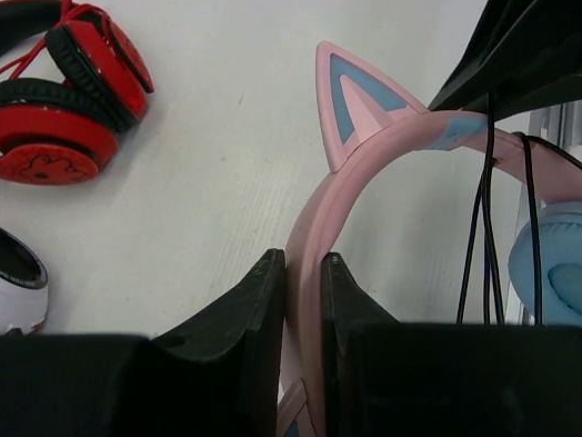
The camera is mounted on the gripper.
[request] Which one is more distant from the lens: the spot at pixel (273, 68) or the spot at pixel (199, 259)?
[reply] the spot at pixel (273, 68)
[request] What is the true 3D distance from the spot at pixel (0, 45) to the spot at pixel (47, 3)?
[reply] 5.9 cm
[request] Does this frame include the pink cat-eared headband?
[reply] yep
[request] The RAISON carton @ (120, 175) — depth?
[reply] no RAISON carton visible
